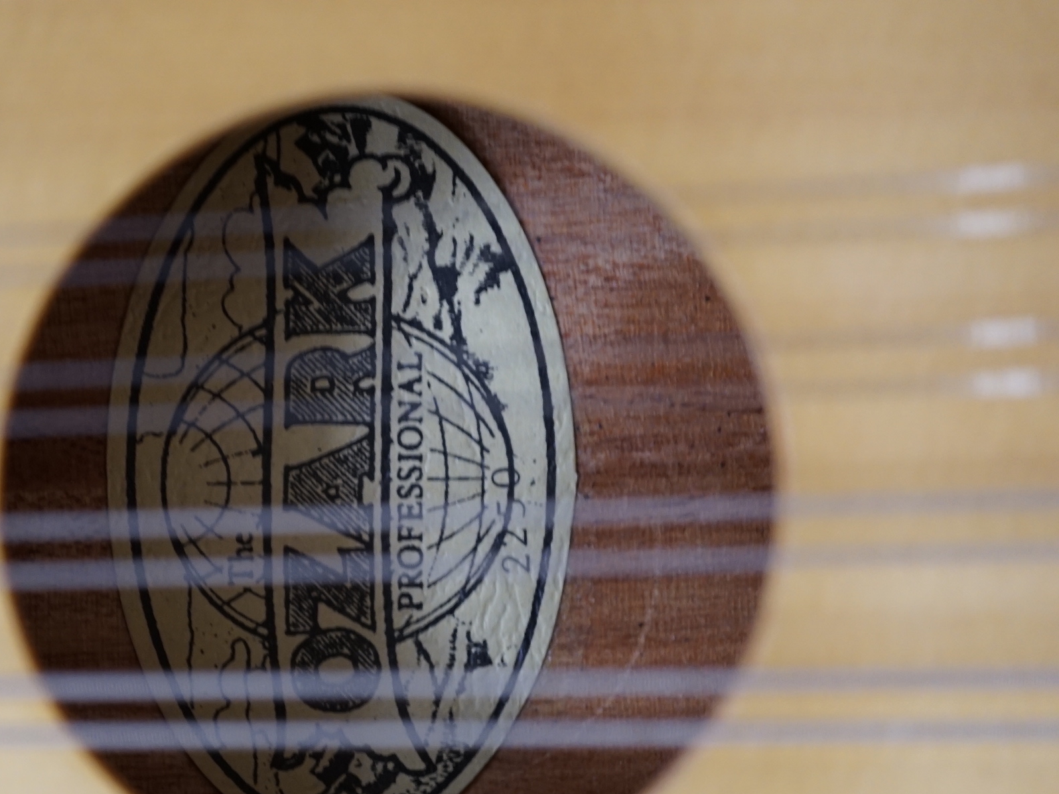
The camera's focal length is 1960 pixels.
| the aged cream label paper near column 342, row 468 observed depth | 14.8 centimetres |
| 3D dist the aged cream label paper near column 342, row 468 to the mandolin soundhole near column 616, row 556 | 2.2 centimetres |
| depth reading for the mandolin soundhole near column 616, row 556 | 14.7 centimetres |
